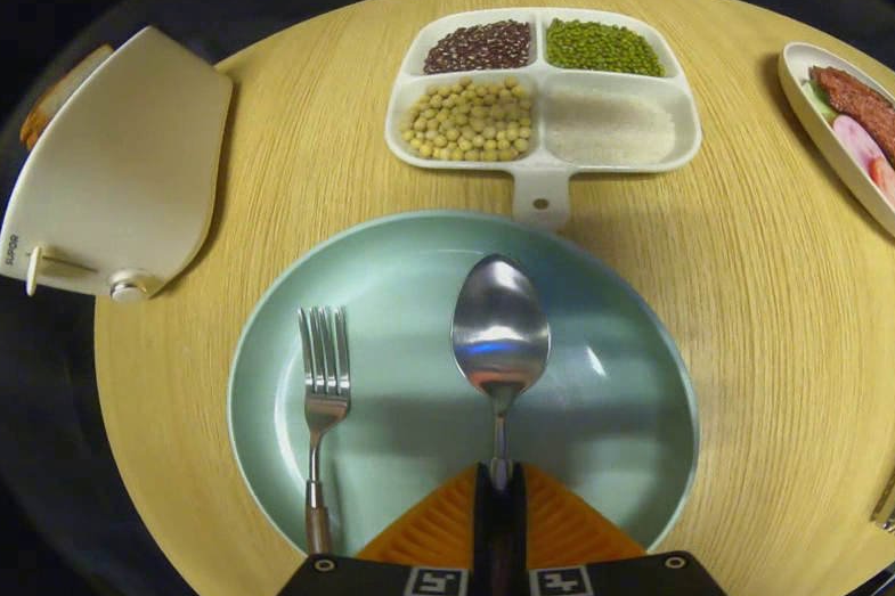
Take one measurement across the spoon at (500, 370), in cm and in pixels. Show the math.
Physical span ≈ 3.3 cm
Endpoints: (468, 380), (547, 357)
Span in the image = √((547 - 468)² + (380 - 357)²) = 82 px
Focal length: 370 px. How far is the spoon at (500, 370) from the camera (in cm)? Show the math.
Distance from the camera = focal length × physical span / span in the image = 370 × 3.3 / 82 = 14.9 cm
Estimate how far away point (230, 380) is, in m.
0.145
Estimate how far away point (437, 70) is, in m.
0.181
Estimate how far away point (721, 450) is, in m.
0.154
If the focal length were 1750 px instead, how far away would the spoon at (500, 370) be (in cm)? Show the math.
Distance from the camera = focal length × physical span / span in the image = 1750 × 3.3 / 82 = 70.4 cm
